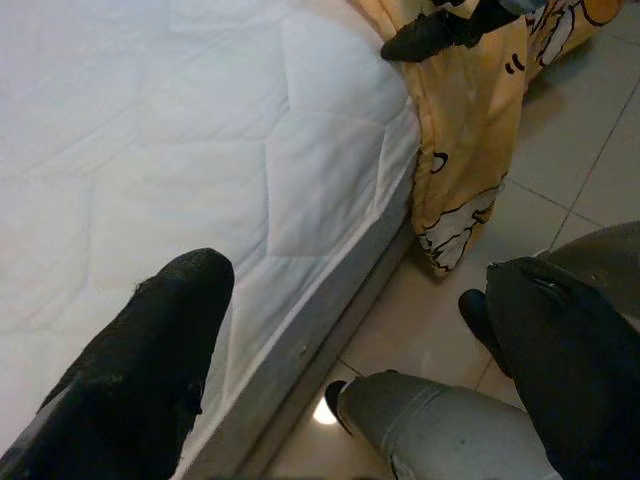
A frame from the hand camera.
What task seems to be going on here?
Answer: Someone seems to be making a bed or arranging the bedding on it.
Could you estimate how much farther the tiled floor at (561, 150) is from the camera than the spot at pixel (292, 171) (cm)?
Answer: ~63.0 centimeters
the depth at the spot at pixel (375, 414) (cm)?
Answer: ~35.0 centimeters
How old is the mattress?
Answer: The photo can't tell its age.
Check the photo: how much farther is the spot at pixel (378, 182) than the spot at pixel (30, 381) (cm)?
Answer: ~11.7 centimeters
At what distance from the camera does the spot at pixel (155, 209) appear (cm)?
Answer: ~29.6 centimeters
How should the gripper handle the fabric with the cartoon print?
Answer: Pinch it gently by an edge and move it slowly so it doesn't snag or tear.
